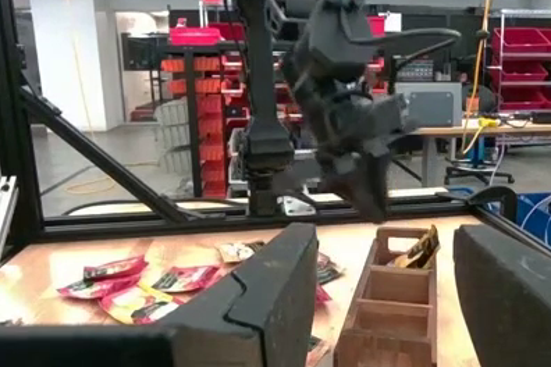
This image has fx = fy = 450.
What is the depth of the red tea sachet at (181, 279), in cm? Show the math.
Real span ≈ 6.4 cm
Edges: (156, 281), (209, 278)
Apparent span = √((209 - 156)² + (281 - 278)²) = 53 px
Depth = focal length × real span / apparent span = 450 × 6.4 / 53 = 54.3 cm
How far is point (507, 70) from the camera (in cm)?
438.1
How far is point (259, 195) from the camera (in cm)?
73.9
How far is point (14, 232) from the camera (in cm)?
66.1
